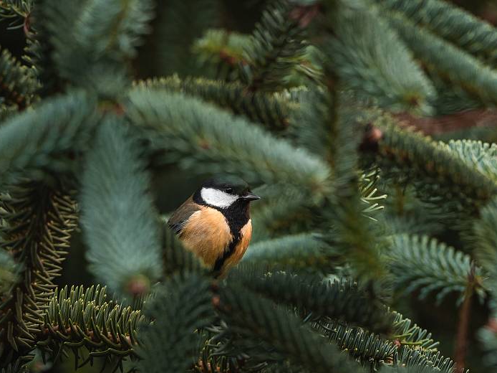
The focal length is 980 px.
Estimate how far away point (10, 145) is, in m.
0.463
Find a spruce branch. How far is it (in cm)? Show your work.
Position in the image: (222, 141)
Edges: (126, 105), (326, 183)
Size in the image = sqrt((326 - 126)**2 + (183 - 105)**2) = 215 px
Physical size ~ 10.2 cm
Depth = focal length * physical size / size in the image = 980 * 10.2 / 215 = 46.5 cm
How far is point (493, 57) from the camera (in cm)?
65.8
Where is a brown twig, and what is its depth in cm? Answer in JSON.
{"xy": [462, 342], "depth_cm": 47.1}
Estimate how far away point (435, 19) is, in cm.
63.0
